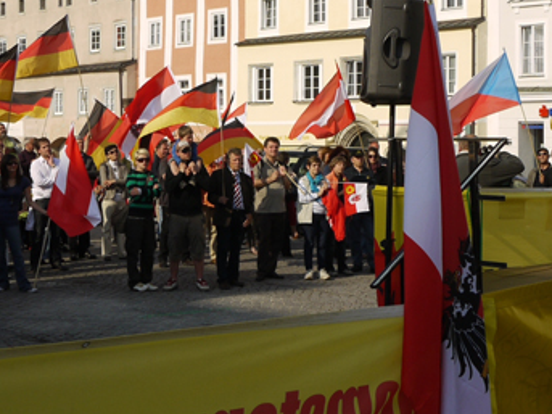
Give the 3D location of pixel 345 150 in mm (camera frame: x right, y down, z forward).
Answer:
(1267, -1042, 19329)

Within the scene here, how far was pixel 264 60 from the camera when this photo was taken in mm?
51799

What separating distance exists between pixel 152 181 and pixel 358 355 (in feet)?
37.9

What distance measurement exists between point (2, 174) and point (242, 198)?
11.9 ft

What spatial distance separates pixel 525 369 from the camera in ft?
13.2

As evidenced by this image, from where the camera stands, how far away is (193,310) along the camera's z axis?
13332 millimetres

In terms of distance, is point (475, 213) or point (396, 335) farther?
point (475, 213)

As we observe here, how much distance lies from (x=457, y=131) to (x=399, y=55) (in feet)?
49.3

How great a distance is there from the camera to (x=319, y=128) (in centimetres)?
2306

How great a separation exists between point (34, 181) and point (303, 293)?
16.5ft

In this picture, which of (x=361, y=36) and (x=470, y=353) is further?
(x=361, y=36)

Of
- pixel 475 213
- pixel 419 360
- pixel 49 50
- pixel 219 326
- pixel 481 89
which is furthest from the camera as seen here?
pixel 481 89

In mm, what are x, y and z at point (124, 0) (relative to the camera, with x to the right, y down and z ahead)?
(-9151, -12455, 62629)

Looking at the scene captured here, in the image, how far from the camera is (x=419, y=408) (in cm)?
351

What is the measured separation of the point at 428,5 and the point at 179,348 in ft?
5.24

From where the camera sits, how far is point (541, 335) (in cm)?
406

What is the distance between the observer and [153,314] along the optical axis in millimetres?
12785

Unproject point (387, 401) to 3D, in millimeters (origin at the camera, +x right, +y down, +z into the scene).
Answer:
(354, 619, 3445)

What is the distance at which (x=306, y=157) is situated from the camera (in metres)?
23.7

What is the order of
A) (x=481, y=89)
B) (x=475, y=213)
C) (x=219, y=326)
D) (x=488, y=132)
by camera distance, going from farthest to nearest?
(x=488, y=132) > (x=481, y=89) > (x=475, y=213) > (x=219, y=326)

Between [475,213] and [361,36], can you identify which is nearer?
[475,213]

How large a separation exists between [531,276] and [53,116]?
206 feet

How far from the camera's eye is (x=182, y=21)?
2224 inches
